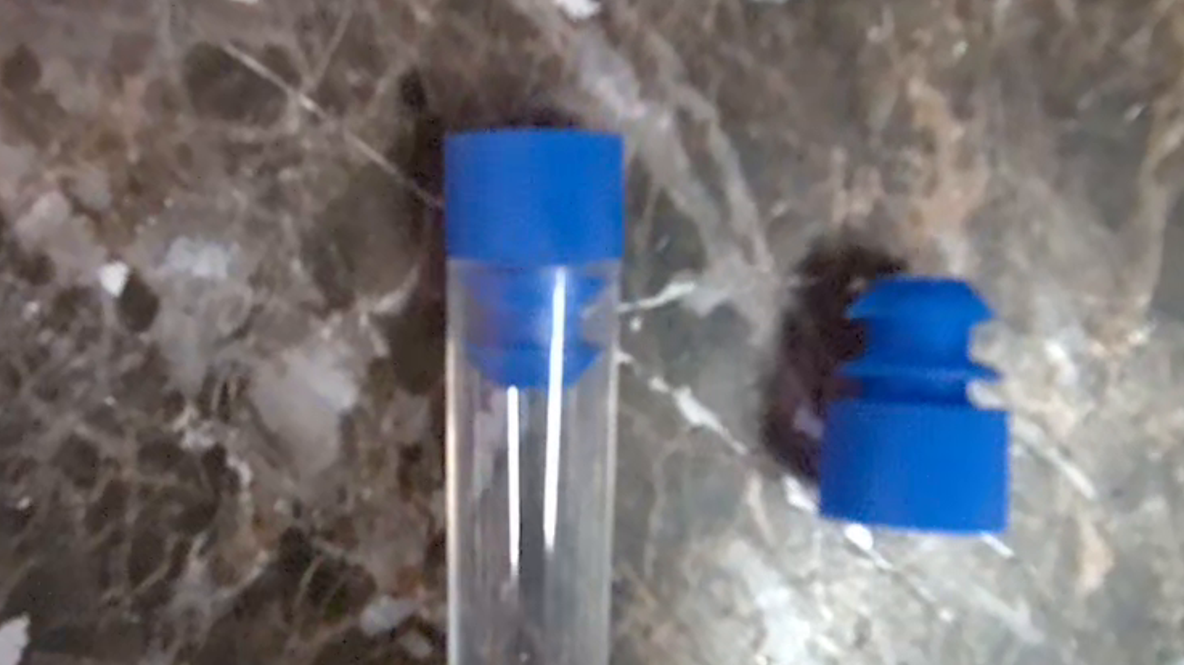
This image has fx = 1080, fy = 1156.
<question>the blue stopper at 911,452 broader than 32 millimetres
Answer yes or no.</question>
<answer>No.</answer>
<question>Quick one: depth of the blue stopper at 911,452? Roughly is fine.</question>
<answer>9 centimetres.</answer>
